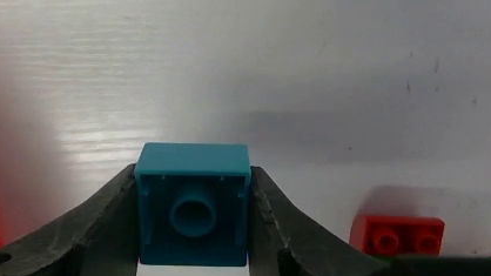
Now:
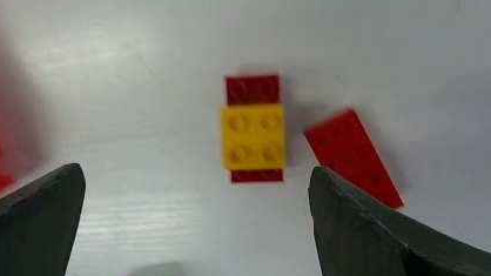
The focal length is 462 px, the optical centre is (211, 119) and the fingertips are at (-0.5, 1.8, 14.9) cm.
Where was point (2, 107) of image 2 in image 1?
[14, 207]
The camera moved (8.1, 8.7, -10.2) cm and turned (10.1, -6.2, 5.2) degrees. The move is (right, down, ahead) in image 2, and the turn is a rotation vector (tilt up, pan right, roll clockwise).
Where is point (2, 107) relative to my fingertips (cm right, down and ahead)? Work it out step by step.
Same point in image 1: (14, 207)
Lens distortion: small
With the camera's turn undone = (14, 207) rotated by (-10.1, 6.2, -5.2) degrees = (74, 306)
Disparity in y = 306 - 107 = 199 px
Pixels from centre = 306 - 119 = 187 px
Depth = (focal length * move down - pixels from centre * move ahead) / disparity = (462 * 8.7 - 187 * (-10.2)) / 199 = (4019.4 - (-1907.4)) / 199 = 5926.8 / 199 = 29.8 cm
Right of the camera = (x - centre x) * depth / focal length = (2 - 211) * 29.8 / 462 = -13.5 cm
Down from the camera = (y - centre y) * depth / focal length = (107 - 119) * 29.8 / 462 = -0.8 cm
Offset = (right, down, depth) - fingertips = (-13.5, -0.8, 29.8) - (-0.5, 1.8, 14.9) = (-13.0, -2.6, 14.9) cm
Would closing now pinch that exact spot? no
